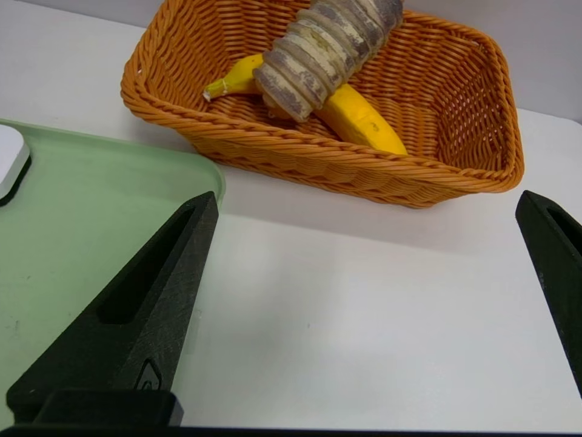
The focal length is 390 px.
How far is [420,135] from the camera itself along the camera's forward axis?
38.3 cm

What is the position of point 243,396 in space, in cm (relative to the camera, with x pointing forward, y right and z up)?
(26.0, -3.1, -11.6)

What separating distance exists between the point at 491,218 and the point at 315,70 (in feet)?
0.696

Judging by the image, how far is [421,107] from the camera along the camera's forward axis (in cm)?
40.4

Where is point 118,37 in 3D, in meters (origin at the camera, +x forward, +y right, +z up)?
(0.425, -0.177, 0.187)

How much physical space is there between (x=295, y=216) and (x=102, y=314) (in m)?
0.260

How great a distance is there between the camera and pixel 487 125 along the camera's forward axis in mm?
320

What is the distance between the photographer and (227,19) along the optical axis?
380mm

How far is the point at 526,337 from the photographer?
0.298m

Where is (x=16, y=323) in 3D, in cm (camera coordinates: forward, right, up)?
(27.0, -17.5, -6.8)

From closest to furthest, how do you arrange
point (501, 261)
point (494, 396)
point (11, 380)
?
point (11, 380)
point (494, 396)
point (501, 261)

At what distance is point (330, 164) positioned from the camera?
0.964 feet

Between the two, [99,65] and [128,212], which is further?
[99,65]

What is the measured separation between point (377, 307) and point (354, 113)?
0.541 feet

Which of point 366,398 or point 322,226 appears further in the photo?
point 322,226

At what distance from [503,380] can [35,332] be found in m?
0.326

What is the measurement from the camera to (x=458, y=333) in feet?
0.969

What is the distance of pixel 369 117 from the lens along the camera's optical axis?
336 millimetres

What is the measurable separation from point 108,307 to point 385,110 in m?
0.364

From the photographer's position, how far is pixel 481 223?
352 millimetres

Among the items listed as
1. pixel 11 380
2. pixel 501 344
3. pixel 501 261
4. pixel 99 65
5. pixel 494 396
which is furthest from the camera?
pixel 99 65

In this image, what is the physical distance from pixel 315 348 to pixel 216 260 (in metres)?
0.100

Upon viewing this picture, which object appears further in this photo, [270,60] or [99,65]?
[99,65]
